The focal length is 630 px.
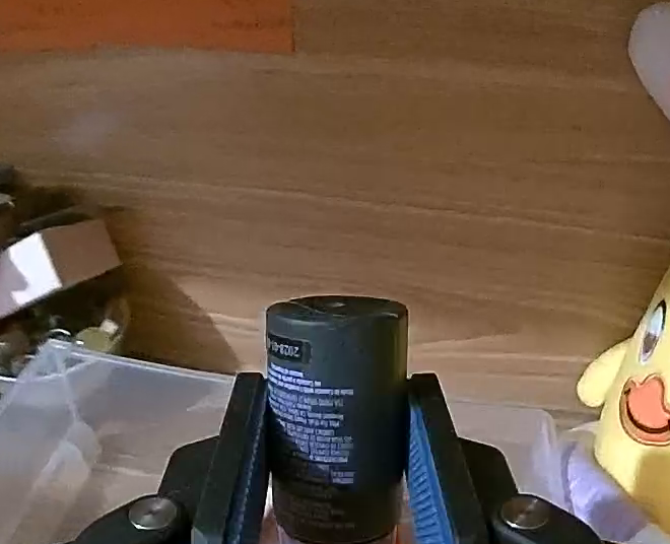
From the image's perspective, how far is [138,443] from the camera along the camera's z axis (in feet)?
1.08

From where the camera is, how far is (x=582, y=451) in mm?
267

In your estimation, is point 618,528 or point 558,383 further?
point 558,383

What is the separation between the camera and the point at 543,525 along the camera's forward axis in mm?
77

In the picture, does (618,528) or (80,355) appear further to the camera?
(80,355)

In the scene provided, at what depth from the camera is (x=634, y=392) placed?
253 millimetres

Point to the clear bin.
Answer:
[17, 440]

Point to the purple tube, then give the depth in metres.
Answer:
[337,479], 0.104 metres

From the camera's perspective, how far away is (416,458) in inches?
4.00

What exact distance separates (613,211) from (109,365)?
0.899 feet

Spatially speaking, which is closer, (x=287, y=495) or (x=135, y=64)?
(x=287, y=495)

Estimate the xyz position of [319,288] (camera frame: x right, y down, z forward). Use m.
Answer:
(-0.009, 0.010, 0.370)

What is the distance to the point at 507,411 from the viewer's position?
0.28 m

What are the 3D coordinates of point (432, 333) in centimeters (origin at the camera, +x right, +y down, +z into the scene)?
(5.8, 3.7, 36.9)

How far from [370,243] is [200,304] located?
12.0cm

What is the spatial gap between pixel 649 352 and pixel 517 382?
0.13 m

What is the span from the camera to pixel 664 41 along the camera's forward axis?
24.3cm

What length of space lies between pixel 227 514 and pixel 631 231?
294 mm

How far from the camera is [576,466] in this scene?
251 millimetres
